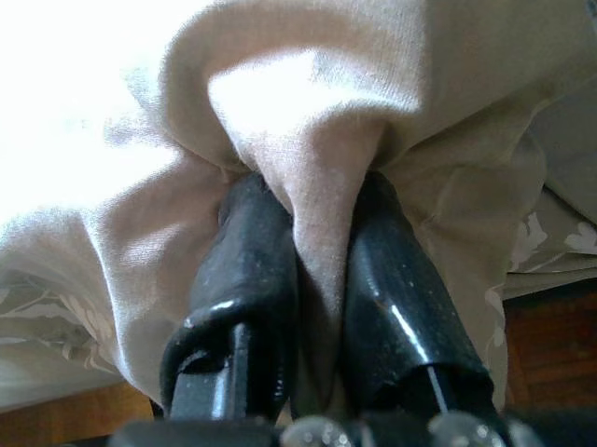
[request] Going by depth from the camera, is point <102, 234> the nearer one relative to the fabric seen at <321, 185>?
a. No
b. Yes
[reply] a
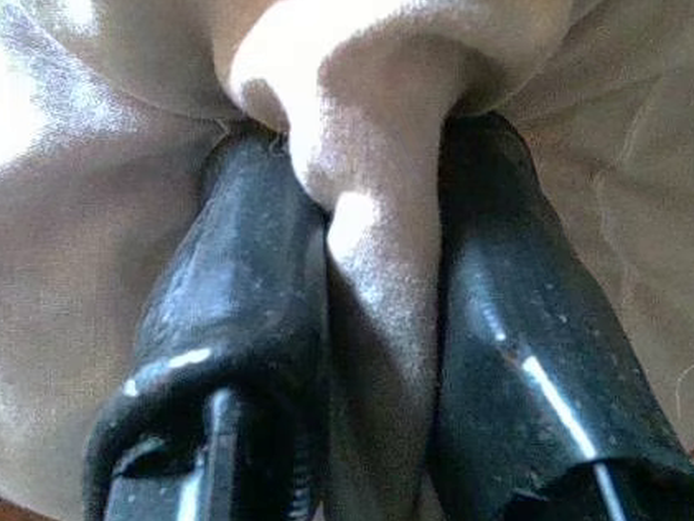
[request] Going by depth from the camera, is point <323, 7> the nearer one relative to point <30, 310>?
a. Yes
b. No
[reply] a
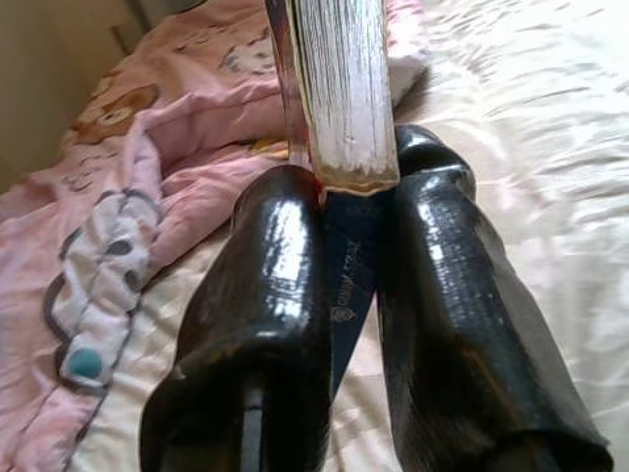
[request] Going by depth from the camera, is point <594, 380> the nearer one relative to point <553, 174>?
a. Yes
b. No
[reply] a
